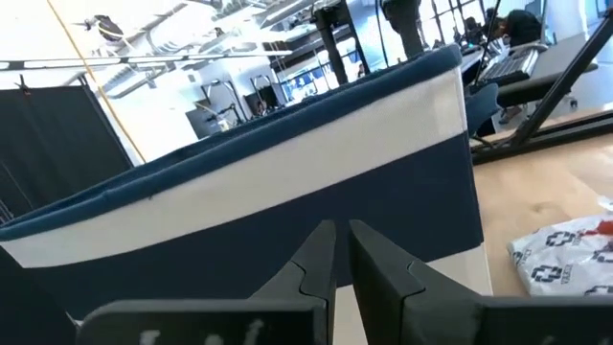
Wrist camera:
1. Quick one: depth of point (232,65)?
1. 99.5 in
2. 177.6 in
2
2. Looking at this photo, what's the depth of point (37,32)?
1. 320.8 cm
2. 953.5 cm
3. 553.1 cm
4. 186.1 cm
1
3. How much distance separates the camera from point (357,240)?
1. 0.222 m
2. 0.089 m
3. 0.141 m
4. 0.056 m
2
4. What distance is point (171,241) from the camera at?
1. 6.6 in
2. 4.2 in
1
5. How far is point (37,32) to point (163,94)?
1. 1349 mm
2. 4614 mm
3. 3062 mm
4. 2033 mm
1
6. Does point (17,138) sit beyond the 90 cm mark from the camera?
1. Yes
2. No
1
